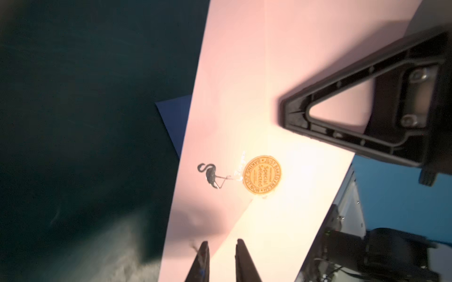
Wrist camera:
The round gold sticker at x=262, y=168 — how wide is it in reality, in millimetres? 26 mm
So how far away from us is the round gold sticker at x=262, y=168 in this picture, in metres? 0.103 m
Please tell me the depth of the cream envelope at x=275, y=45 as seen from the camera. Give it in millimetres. 82 mm
